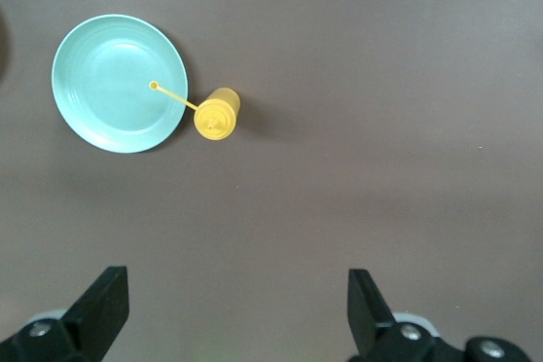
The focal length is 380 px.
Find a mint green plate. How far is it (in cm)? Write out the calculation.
Location: (109, 59)
Edges: (119, 15), (119, 152)
Apparent size = 152 - 15 = 137 px
Actual size ≈ 19.8 cm
Distance = focal length · actual size / apparent size = 380 · 19.8 / 137 = 54.9 cm
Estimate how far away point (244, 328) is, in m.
0.656
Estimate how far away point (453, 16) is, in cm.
53.1
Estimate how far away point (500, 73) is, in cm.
54.8
